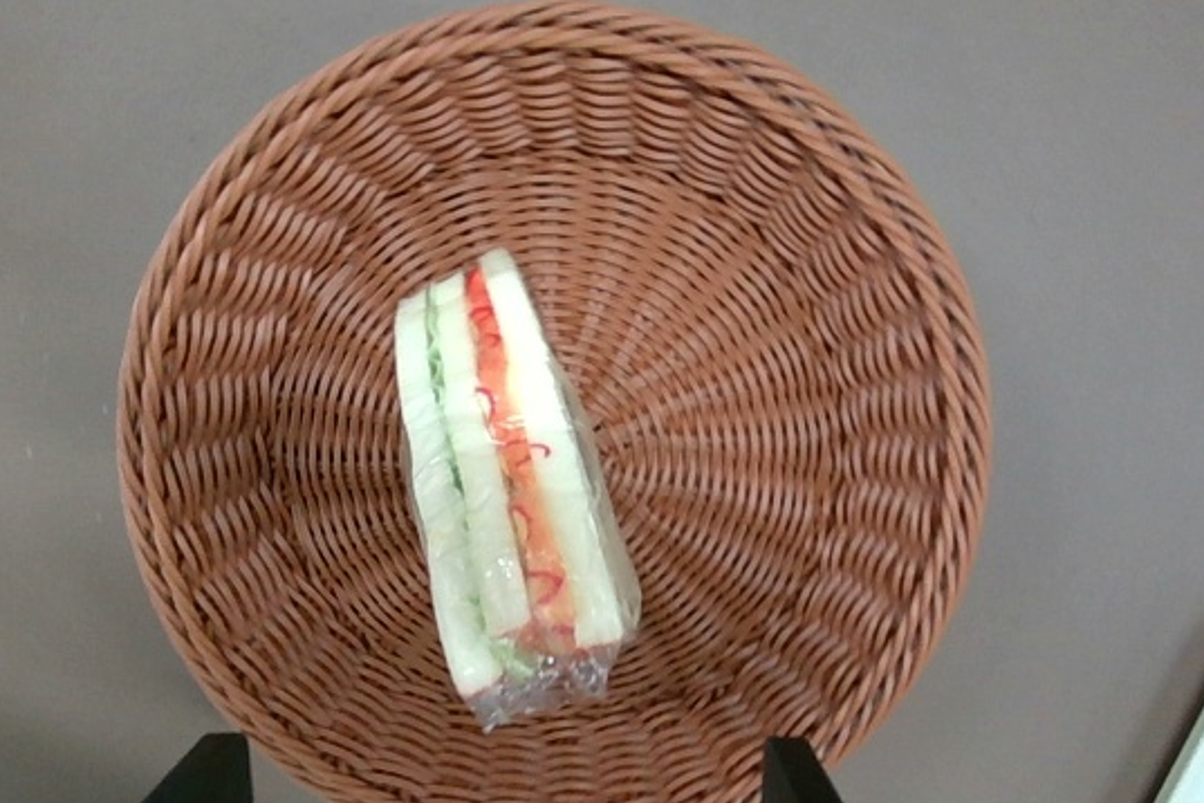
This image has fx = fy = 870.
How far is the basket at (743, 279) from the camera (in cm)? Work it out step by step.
True span ≈ 28.9 cm
Edges: (191, 666), (915, 196)
Span in pixels = sqrt((915 - 191)^2 + (666 - 196)^2) = 863 px
Depth = focal length * true span / span in pixels = 870 * 28.9 / 863 = 29.1 cm
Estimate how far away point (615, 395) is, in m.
0.326
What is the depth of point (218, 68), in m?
0.319
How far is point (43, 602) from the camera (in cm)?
35.4
